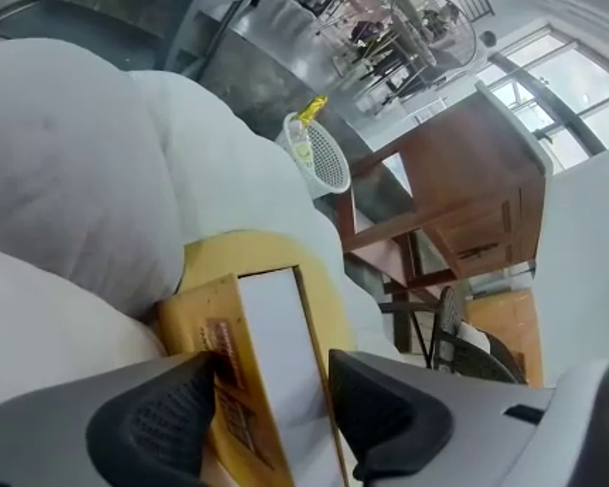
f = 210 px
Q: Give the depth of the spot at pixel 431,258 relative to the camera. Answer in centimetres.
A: It's roughly 128.4 centimetres from the lens.
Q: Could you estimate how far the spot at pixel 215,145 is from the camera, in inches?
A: Approximately 11.5 inches.
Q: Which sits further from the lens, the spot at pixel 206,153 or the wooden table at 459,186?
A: The wooden table at 459,186 is further away.
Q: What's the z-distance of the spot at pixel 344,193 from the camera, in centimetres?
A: Somewhere near 89.9 centimetres.
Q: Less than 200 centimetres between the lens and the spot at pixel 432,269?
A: yes
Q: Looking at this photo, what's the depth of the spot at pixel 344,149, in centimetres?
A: Close to 85.5 centimetres.
